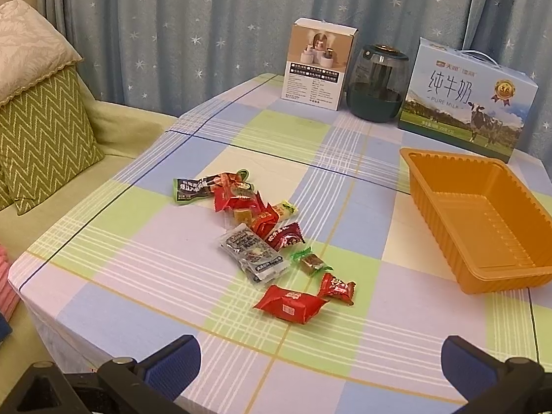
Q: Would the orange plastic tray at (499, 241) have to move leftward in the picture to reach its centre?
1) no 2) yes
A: 2)
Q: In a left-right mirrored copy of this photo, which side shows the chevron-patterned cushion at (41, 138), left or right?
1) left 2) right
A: 2)
